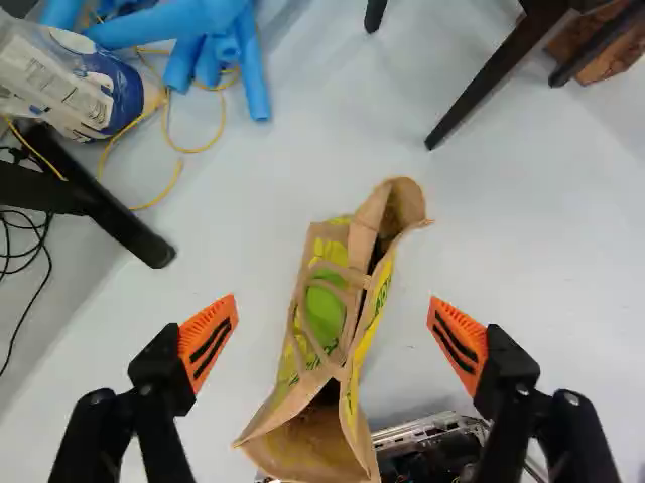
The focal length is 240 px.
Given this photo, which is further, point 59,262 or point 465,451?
point 59,262

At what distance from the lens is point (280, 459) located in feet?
1.117

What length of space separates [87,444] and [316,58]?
87.3 centimetres

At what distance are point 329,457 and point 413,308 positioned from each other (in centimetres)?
40.7

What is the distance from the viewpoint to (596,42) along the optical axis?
539 millimetres

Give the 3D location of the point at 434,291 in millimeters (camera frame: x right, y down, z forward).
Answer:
(286, 112, 666)

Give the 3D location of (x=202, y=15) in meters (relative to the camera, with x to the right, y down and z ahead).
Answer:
(-0.261, -0.476, 0.474)

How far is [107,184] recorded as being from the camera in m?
0.659

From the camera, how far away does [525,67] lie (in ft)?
2.317

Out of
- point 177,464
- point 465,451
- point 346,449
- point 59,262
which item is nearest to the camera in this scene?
point 177,464

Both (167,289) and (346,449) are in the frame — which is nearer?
(346,449)

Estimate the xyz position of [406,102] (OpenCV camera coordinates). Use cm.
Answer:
(21.6, -42.9, 69.1)

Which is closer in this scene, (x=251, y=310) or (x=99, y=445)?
(x=99, y=445)

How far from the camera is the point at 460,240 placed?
675 mm

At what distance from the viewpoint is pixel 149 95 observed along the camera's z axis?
2.113 feet

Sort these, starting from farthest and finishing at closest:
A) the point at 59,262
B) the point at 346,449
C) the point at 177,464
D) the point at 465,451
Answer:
the point at 59,262
the point at 465,451
the point at 346,449
the point at 177,464

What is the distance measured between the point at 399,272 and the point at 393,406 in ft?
1.188

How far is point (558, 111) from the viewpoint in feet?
2.302

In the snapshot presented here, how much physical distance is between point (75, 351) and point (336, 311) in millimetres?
740

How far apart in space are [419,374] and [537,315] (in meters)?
0.372

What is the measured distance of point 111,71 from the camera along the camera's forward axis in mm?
568

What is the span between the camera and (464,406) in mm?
650

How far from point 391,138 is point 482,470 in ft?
2.407
